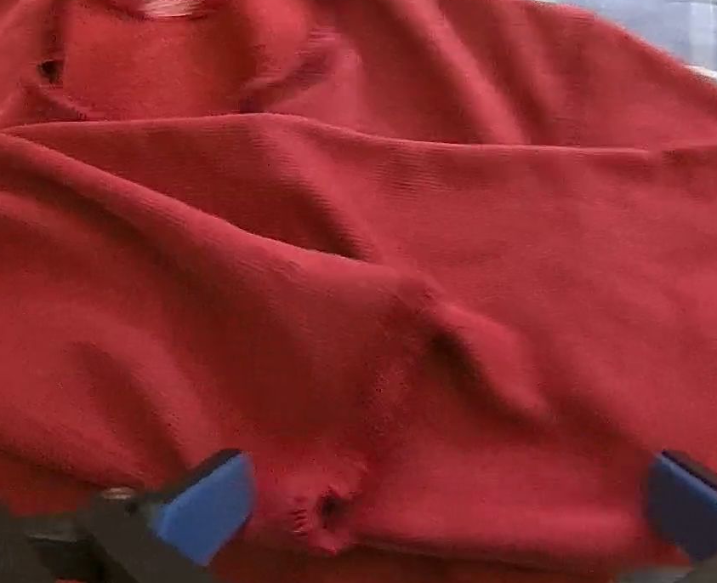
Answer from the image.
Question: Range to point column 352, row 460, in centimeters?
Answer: 16.2cm

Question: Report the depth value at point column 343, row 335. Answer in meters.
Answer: 0.168m

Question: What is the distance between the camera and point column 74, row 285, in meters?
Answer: 0.177m

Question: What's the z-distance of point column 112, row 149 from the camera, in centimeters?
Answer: 19.7cm

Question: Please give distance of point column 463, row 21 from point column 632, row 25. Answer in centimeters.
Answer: 7.4cm

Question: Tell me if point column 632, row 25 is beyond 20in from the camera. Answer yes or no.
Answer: no

